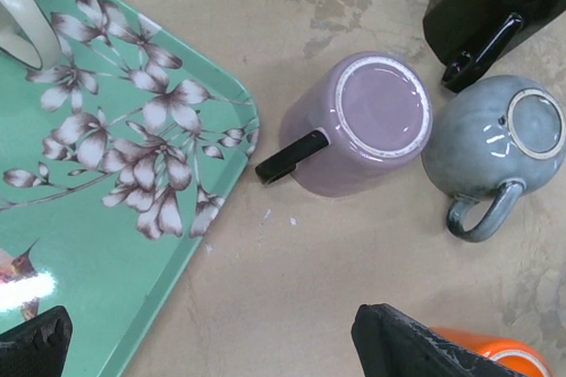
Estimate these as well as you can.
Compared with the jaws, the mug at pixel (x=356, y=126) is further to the right in the image.
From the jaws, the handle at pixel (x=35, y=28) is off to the left as seen in the photo.
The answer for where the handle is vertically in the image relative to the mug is up.
